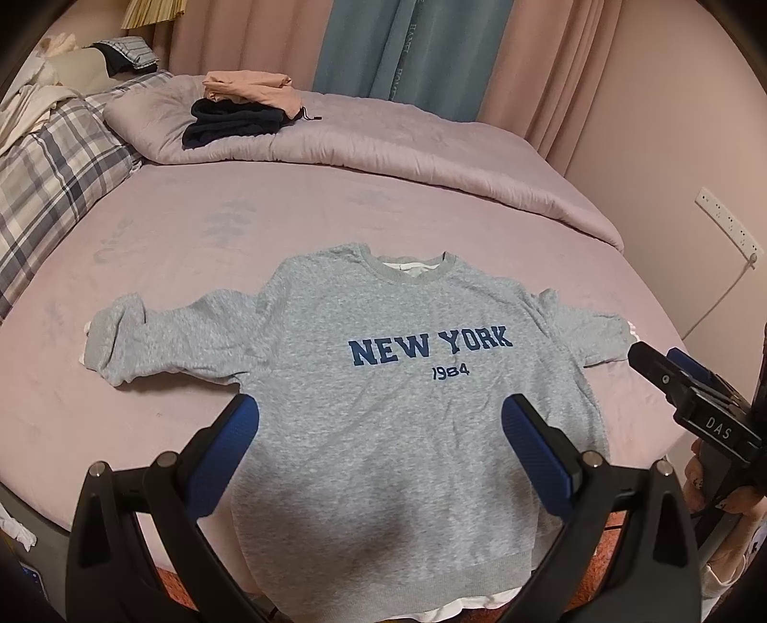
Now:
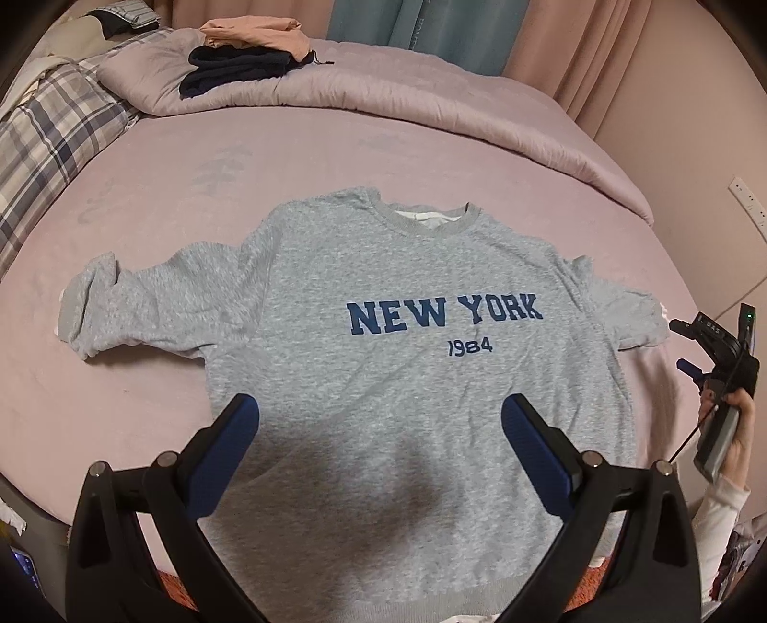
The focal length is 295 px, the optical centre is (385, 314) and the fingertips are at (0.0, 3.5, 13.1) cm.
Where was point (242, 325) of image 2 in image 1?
[266, 358]
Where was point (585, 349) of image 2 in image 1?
[552, 367]
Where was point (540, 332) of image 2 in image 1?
[511, 357]
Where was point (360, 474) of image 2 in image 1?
[369, 472]
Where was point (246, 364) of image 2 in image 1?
[272, 389]
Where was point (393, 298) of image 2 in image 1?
[385, 336]
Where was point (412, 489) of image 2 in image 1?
[411, 481]
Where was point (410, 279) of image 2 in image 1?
[398, 320]
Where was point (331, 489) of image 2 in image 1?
[346, 485]
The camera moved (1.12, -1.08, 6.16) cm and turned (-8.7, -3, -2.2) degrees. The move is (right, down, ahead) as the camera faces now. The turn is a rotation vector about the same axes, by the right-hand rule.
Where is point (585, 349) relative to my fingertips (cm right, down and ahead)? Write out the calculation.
In image 1: (552, 367)
Lens distortion: too large to triangulate
Depth by eye ≈ 27.4 cm
Right of the camera ≈ 22.5 cm
Down from the camera ≈ 3.9 cm
From the fingertips = (right, down, depth) − fingertips = (22.5, 3.9, 27.4) − (0.0, 3.5, 13.1) = (22.5, 0.4, 14.3) cm
Would the fingertips close on that exact spot? no
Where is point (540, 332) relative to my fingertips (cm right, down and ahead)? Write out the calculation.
In image 1: (511, 357)
Lens distortion: too large to triangulate
Depth by eye ≈ 28.4 cm
Right of the camera ≈ 16.7 cm
Down from the camera ≈ 2.0 cm
From the fingertips = (right, down, depth) − fingertips = (16.7, 2.0, 28.4) − (0.0, 3.5, 13.1) = (16.7, -1.5, 15.3) cm
Would the fingertips close on that exact spot? no
